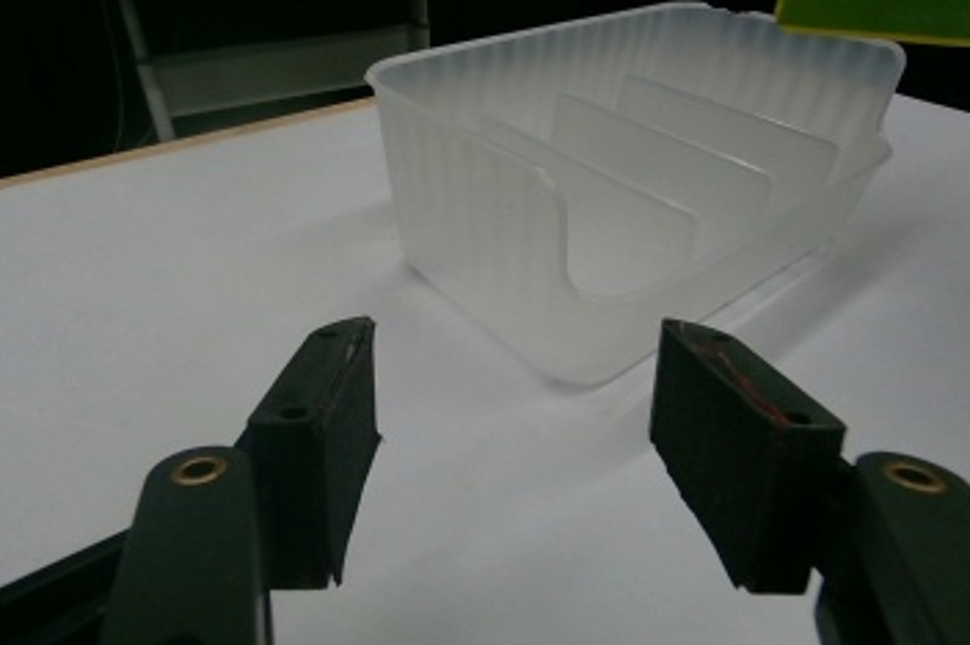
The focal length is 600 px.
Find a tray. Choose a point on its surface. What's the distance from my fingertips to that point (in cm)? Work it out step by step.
Where the fingertips would meet: pixel (508, 370), depth ≈ 11.4 cm
Tray: pixel (646, 224), depth ≈ 25.5 cm
Ahead = object depth − fingertip depth = 25.5 − 11.4 = 14.1 cm
Right of the fingertips ≈ 7.1 cm
Down from the fingertips ≈ -5.3 cm
Distance = √(ahead² + right² + down²) = √(14.1² + 7.1² + (-5.3)²) = 16.7 cm
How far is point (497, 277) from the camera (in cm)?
23.1
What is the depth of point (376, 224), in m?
0.33
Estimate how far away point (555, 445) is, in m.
0.22
